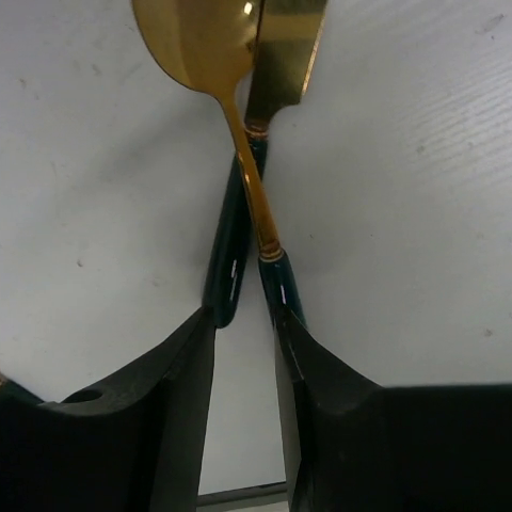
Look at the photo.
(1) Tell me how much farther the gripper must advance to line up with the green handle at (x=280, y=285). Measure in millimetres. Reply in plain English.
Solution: Approximately 12 mm.
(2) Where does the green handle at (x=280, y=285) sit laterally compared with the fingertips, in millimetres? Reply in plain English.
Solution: I'd say 13 mm right.
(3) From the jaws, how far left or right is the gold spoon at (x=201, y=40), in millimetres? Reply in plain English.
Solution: 11 mm left to line up with the gold spoon at (x=201, y=40).
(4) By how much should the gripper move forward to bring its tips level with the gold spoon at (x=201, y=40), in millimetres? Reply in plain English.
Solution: About 39 mm.
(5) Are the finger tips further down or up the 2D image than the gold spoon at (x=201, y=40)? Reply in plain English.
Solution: In the 2D image, the finger tips appear further down.
